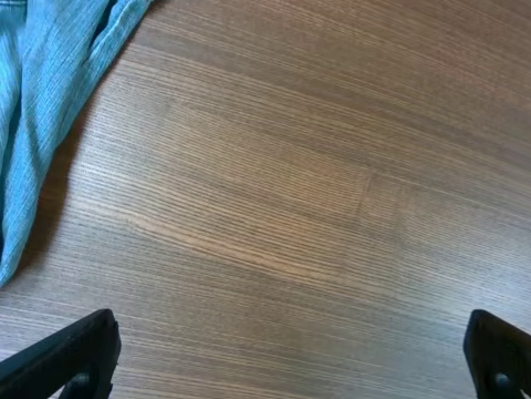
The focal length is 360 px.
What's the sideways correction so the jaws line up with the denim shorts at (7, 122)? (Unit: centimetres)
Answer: Left: 17.9 cm.
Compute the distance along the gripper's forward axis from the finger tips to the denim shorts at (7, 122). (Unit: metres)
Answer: ~0.149 m.
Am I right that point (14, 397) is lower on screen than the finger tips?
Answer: Yes.
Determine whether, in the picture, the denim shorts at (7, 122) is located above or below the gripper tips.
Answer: Above.
